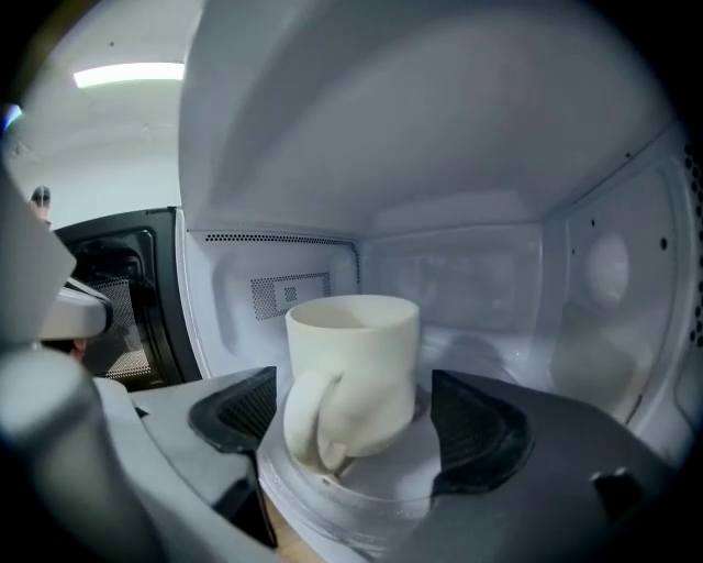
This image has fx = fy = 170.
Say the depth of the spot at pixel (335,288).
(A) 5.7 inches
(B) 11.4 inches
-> B
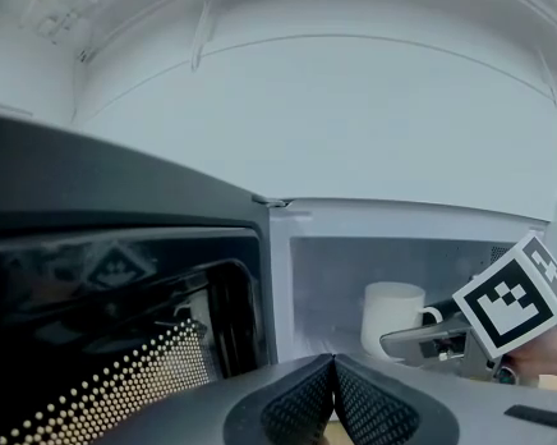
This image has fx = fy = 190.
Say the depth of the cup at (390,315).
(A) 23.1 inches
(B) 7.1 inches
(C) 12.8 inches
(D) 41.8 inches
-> B
